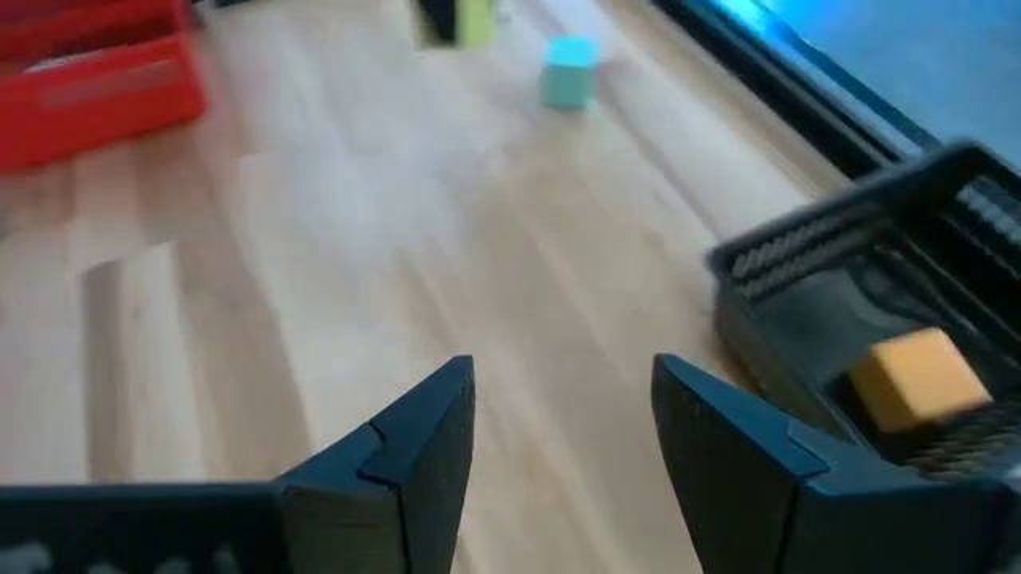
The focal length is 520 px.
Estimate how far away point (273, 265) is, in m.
0.27
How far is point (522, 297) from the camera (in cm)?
26.0
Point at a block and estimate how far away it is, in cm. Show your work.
Pixel: (916, 381)
Edge pixels: (901, 336), (934, 421)
Span in the image = √((934 − 901)² + (421 − 336)²) = 91 px
Real span ≈ 3.5 cm
Distance = focal length × real span / span in the image = 520 × 3.5 / 91 = 20.0 cm
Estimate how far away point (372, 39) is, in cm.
37.8
